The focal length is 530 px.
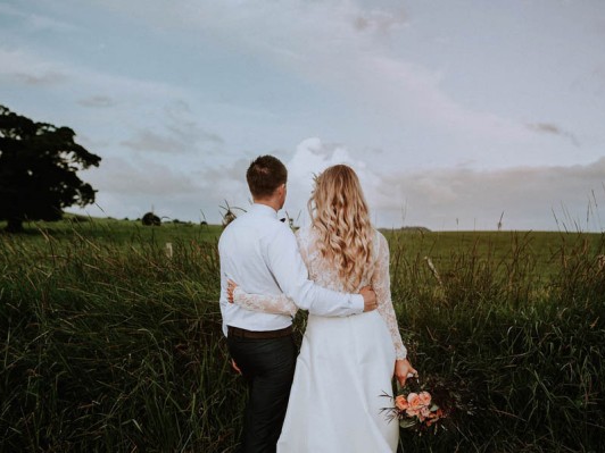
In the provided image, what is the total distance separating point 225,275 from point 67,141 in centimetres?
3507

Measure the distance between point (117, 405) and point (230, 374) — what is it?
977mm

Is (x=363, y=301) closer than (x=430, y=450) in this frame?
Yes

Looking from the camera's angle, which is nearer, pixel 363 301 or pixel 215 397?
pixel 363 301

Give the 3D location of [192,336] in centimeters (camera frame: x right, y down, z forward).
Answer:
(-100, 101, 483)

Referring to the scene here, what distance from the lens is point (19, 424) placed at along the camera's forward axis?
4608 millimetres

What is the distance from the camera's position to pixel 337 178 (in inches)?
122

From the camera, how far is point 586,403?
13.1 ft

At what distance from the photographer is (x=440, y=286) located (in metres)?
5.50

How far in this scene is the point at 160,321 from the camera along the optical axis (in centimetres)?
469

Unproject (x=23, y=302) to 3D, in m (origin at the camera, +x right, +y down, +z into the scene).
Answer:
(-2.90, 0.79, 5.49)

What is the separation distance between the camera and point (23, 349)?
197 inches

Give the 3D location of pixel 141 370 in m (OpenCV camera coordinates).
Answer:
(-1.38, 1.24, 4.52)

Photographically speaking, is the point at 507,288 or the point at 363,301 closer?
the point at 363,301

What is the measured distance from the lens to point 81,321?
201 inches

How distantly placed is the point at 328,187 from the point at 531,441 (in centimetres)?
276

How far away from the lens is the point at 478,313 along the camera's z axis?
16.1 ft

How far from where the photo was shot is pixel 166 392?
4.42 m

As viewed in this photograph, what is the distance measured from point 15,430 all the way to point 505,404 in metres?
4.10

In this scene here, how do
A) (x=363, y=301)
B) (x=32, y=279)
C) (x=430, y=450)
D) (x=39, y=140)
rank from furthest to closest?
1. (x=39, y=140)
2. (x=32, y=279)
3. (x=430, y=450)
4. (x=363, y=301)

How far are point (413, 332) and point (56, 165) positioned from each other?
34.0m

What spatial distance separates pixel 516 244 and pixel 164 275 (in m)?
3.78

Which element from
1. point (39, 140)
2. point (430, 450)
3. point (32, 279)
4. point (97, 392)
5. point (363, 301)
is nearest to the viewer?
point (363, 301)
